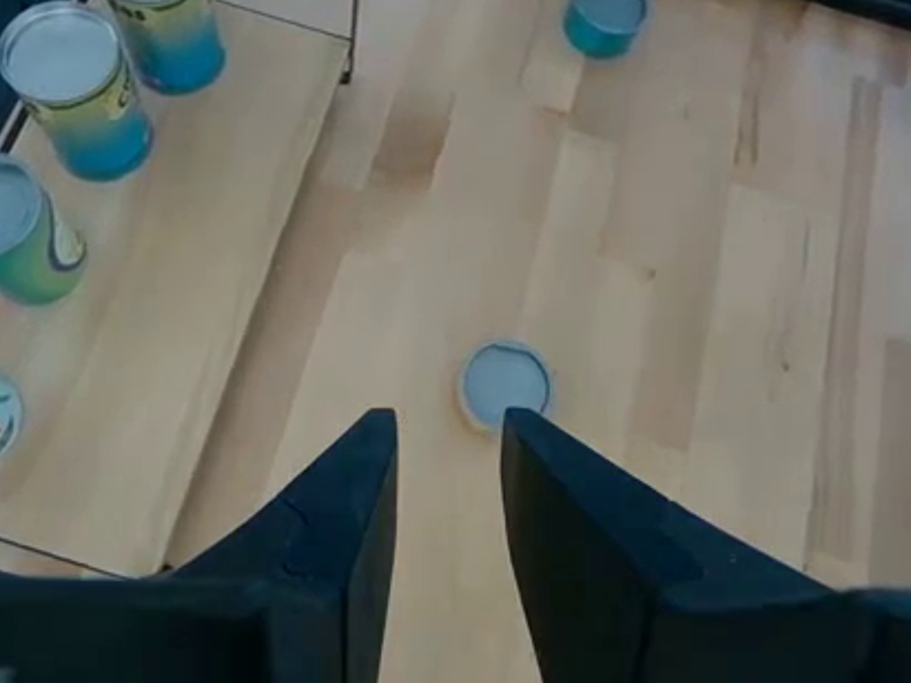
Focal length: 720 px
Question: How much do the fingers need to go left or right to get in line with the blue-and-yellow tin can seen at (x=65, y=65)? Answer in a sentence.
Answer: The lateral offset of the blue-and-yellow tin can seen at (x=65, y=65) from the gripper fingertips is 7.6 inches left.

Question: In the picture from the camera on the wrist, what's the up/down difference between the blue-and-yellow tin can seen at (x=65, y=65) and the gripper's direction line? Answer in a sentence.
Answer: The up/down move of the end effector in its own frame that lines it up with the blue-and-yellow tin can seen at (x=65, y=65) is 1.9 inches up.

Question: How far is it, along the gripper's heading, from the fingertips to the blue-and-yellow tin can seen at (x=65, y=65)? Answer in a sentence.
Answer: To be level with the blue-and-yellow tin can seen at (x=65, y=65), the gripper must still advance 13.3 inches.

